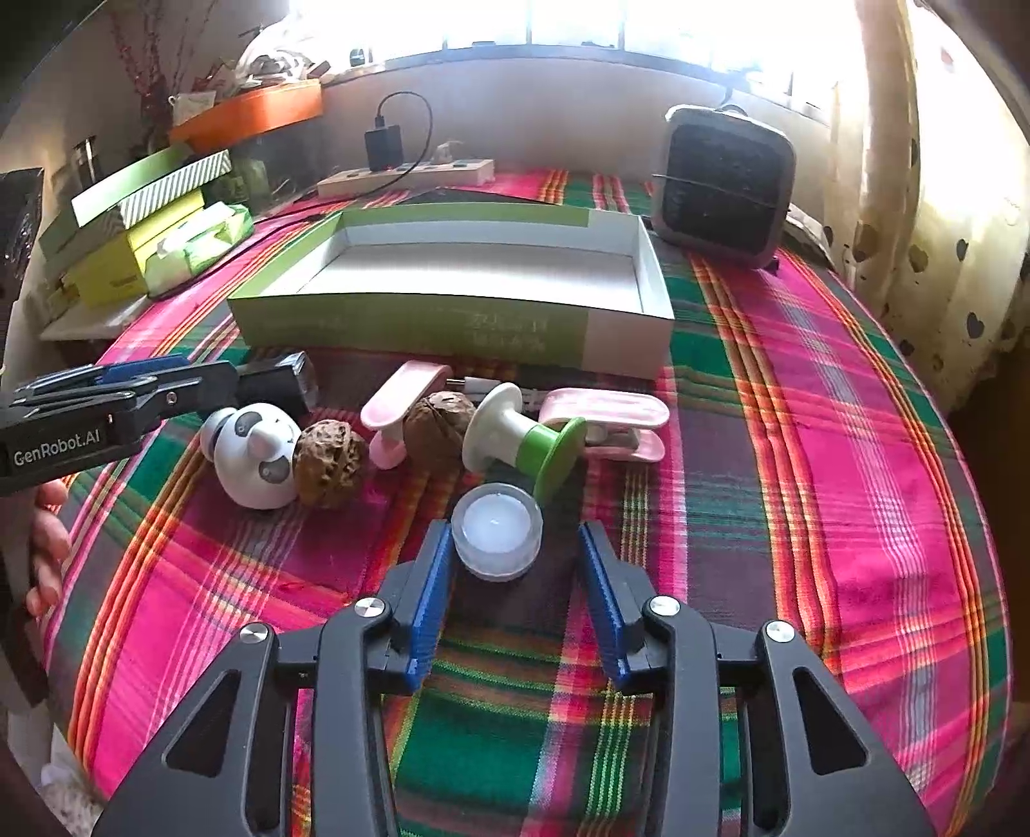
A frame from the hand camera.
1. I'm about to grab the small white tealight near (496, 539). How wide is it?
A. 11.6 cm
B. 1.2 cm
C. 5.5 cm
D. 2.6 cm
D. 2.6 cm
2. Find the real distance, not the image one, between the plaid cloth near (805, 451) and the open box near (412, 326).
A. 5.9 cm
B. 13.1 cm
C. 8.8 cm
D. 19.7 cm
D. 19.7 cm
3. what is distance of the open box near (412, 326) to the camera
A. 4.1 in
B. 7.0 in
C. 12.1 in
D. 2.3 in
B. 7.0 in
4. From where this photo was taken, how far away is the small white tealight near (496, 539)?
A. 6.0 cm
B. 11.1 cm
B. 11.1 cm
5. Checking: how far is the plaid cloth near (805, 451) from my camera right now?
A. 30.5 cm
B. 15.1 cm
B. 15.1 cm
